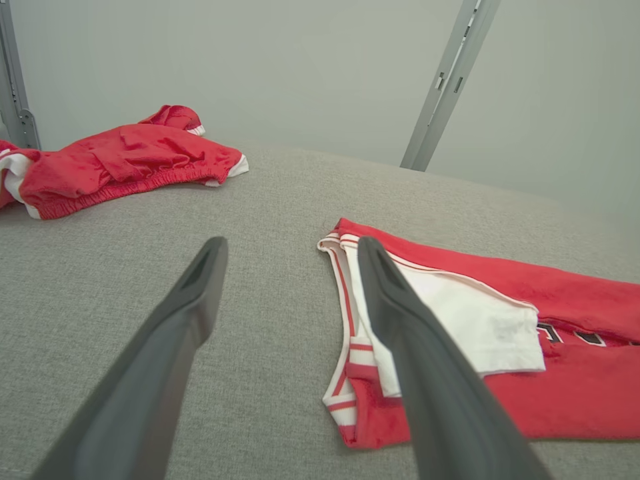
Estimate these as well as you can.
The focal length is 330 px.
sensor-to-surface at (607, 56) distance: 0.772 m
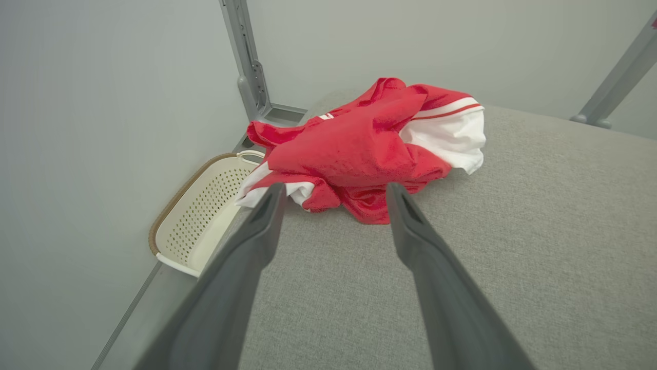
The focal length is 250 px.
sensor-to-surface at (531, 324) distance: 0.210 m
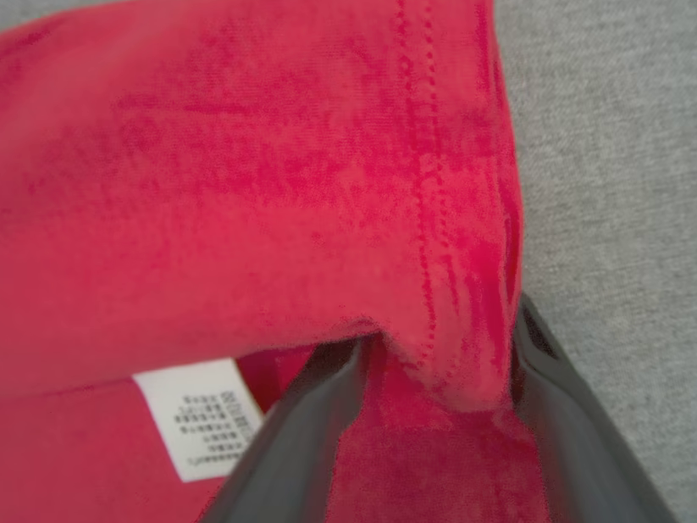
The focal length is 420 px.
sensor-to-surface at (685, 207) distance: 0.084 m
